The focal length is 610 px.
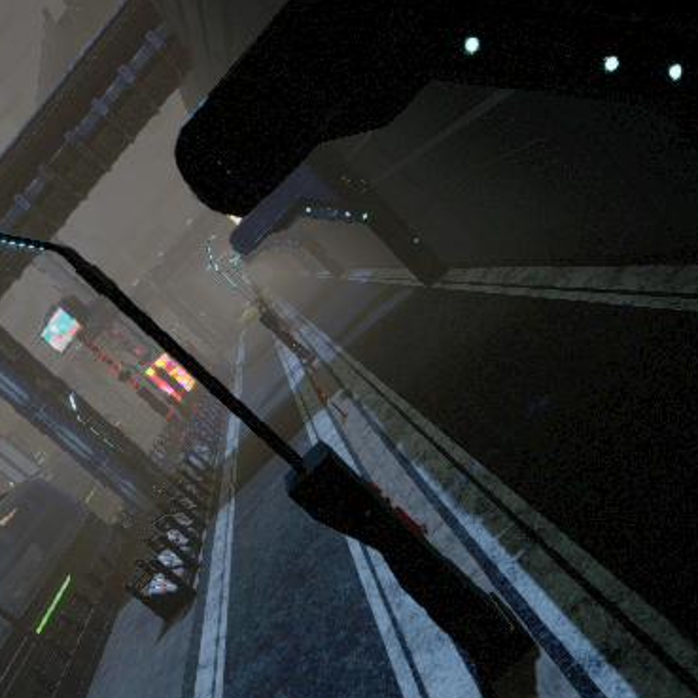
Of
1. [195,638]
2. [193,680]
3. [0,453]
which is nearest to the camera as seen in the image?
[193,680]

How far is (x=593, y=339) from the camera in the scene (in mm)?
8713

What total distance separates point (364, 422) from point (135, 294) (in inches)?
2399

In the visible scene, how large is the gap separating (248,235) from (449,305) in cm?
555

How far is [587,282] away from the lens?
10254mm

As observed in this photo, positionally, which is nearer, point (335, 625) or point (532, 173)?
point (335, 625)

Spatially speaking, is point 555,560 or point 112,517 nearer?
point 555,560

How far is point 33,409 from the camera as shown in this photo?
20.3 meters

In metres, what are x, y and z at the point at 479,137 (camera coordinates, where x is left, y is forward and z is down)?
(-1.84, 9.88, -3.07)

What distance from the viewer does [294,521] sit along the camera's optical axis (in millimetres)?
11535

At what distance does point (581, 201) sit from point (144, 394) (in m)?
24.0

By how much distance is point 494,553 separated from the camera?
6.62 meters

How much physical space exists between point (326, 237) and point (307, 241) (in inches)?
84.8

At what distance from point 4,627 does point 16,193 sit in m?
13.8

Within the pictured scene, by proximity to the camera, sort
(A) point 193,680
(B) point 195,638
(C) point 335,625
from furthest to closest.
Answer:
(B) point 195,638
(A) point 193,680
(C) point 335,625

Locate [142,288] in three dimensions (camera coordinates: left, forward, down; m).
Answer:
(23.91, 68.11, -6.76)

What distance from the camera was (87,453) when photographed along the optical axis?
21057mm

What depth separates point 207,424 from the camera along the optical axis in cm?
2526

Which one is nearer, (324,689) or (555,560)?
(555,560)

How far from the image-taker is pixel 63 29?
41883mm

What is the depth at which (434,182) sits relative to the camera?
12.9 metres

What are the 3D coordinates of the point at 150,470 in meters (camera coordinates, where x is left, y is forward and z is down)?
(8.04, 23.11, 4.92)

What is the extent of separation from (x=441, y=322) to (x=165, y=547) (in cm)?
826
